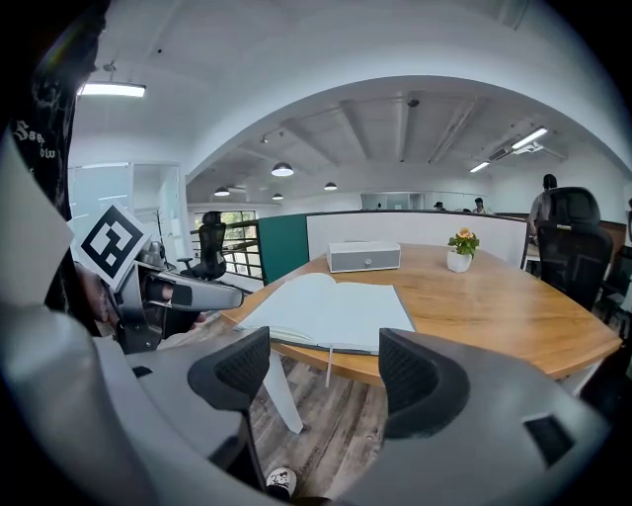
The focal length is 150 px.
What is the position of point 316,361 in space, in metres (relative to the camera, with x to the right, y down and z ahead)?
(-0.005, 0.145, 0.181)

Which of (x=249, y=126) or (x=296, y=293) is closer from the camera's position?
(x=296, y=293)

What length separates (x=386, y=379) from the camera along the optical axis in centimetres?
6.9

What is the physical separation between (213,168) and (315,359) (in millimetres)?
5591

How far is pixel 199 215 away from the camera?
13.212 feet

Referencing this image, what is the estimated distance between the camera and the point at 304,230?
130.9 centimetres

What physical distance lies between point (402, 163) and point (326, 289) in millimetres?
6071

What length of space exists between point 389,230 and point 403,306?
864mm

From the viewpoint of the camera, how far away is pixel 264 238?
1567 millimetres

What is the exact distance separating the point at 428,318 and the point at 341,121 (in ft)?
14.429

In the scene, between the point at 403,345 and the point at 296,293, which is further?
the point at 296,293

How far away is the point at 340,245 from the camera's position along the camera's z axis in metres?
0.536

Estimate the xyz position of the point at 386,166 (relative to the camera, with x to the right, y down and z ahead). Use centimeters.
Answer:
(241.5, -326.4, 468.6)

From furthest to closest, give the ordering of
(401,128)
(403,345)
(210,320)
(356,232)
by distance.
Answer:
1. (401,128)
2. (210,320)
3. (356,232)
4. (403,345)

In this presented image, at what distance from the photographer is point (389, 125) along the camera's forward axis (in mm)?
2956

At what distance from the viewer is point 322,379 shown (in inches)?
31.26

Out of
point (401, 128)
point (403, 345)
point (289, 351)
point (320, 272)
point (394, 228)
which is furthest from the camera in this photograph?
point (401, 128)

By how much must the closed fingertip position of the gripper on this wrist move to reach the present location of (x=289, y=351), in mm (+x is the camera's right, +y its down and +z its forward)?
(-39, 90, 94)

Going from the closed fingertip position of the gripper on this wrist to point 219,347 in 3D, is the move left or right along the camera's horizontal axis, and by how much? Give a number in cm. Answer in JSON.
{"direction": "left", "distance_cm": 4.2}

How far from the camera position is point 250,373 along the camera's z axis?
0.063 m

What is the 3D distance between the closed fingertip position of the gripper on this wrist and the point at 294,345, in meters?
0.128

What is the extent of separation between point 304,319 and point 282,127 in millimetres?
4250

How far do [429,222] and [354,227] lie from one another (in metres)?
0.544

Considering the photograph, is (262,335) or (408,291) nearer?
(262,335)

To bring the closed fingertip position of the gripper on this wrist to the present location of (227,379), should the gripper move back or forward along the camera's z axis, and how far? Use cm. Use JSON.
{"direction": "back", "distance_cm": 5.9}

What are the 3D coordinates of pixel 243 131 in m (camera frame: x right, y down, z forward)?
(-0.973, -1.577, 1.443)

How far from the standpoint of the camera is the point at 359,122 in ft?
9.816
